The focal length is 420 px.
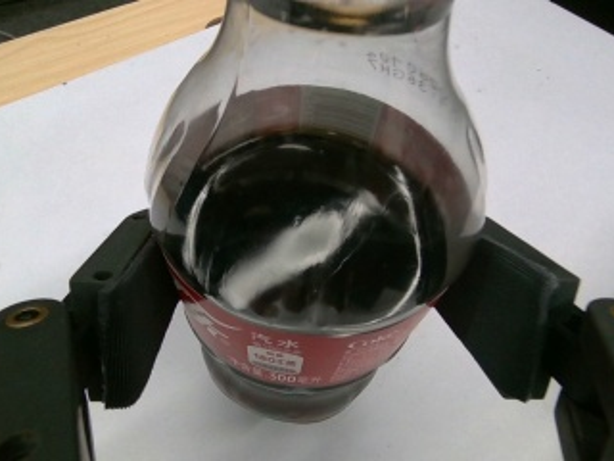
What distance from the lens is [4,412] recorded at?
0.161 ft

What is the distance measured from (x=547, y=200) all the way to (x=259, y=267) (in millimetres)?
242

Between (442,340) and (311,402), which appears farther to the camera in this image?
(442,340)

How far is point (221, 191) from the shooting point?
0.237 feet

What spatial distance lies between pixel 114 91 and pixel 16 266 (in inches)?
5.16

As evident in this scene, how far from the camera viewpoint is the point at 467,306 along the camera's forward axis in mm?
99

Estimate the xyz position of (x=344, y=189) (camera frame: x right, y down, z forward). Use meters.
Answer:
(0.006, -0.007, 0.071)

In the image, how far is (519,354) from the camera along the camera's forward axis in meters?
0.085

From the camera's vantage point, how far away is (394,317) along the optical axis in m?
0.075

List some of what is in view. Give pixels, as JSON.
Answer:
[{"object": "clear cola bottle", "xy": [309, 239]}]

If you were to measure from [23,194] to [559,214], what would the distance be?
303 millimetres

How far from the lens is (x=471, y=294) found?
97 mm

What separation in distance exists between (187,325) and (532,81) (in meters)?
0.301

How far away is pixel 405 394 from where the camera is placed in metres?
0.187

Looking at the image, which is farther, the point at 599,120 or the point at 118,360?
the point at 599,120

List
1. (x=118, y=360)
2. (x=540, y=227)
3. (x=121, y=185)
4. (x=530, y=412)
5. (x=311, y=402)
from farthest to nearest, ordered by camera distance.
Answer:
(x=540, y=227) > (x=121, y=185) > (x=530, y=412) > (x=311, y=402) > (x=118, y=360)

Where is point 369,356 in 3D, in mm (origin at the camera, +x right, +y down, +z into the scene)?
(12, 25, 83)

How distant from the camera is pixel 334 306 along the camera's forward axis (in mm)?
72
